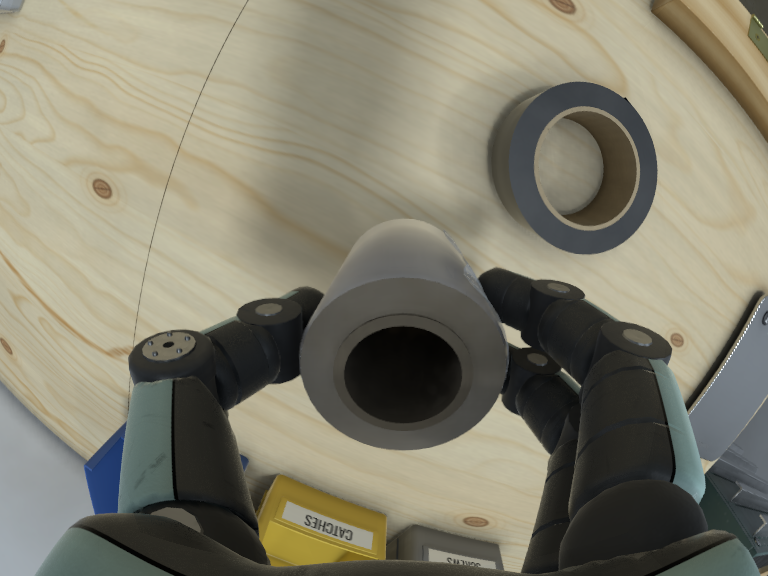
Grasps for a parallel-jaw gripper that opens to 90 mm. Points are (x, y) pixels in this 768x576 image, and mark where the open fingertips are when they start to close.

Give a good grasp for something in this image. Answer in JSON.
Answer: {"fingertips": [[569, 75], [571, 134]]}

